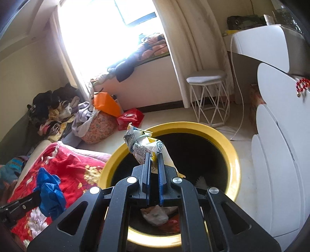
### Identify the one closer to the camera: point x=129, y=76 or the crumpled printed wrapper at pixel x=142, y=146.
the crumpled printed wrapper at pixel x=142, y=146

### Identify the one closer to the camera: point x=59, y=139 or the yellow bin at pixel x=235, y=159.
the yellow bin at pixel x=235, y=159

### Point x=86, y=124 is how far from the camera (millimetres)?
1306 mm

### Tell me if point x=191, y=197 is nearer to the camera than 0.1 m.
yep

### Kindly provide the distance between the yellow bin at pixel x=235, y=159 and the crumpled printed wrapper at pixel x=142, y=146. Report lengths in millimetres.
146 mm

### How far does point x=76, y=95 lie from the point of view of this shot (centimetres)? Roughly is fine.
160 cm

